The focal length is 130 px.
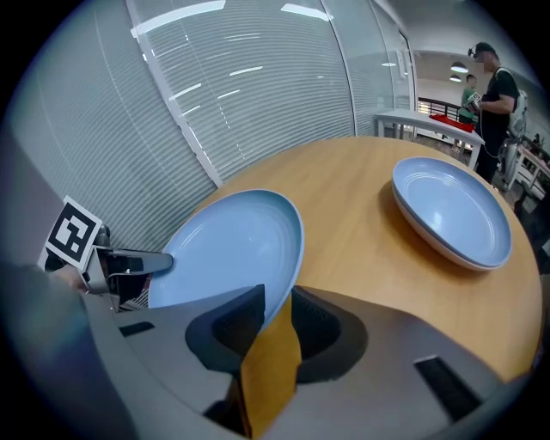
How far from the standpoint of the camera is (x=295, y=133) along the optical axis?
2.158 feet

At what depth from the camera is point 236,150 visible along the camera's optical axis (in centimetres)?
55.9

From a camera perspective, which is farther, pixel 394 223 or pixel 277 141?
pixel 277 141

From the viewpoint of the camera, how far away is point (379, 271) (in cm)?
13.4

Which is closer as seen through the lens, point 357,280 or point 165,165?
point 357,280

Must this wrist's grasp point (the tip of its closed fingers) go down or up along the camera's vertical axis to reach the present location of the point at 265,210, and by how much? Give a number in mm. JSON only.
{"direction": "up", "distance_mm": 66}

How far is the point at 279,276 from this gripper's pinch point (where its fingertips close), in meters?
0.030

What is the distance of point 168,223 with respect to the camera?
0.525 m

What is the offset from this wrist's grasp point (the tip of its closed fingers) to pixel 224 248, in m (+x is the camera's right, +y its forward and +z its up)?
(-0.067, 0.071, 0.012)

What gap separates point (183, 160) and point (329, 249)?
62.0cm

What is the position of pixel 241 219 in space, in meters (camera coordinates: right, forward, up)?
(-0.051, 0.190, 0.001)

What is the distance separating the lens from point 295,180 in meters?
0.360

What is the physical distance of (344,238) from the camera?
187 mm

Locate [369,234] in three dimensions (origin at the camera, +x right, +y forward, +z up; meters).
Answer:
(0.143, 0.175, -0.021)

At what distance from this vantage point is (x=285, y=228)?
153mm

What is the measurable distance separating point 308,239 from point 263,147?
23.05 inches

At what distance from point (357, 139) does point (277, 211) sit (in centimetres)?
57.5

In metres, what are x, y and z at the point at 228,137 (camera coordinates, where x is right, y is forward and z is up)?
(-0.216, 0.509, 0.376)

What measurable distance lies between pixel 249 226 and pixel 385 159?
1.392ft

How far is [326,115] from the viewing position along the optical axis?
2.248 feet

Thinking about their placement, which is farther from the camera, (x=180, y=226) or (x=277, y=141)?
(x=277, y=141)

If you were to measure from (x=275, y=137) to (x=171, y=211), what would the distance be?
0.636 metres

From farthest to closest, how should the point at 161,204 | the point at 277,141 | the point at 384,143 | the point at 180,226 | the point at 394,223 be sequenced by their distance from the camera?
the point at 277,141
the point at 180,226
the point at 161,204
the point at 384,143
the point at 394,223

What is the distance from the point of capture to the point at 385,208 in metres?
0.193

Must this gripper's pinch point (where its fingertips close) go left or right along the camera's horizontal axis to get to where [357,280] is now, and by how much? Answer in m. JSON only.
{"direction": "right", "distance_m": 0.109}

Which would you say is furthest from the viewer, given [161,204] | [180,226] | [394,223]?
[180,226]

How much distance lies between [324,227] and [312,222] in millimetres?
25
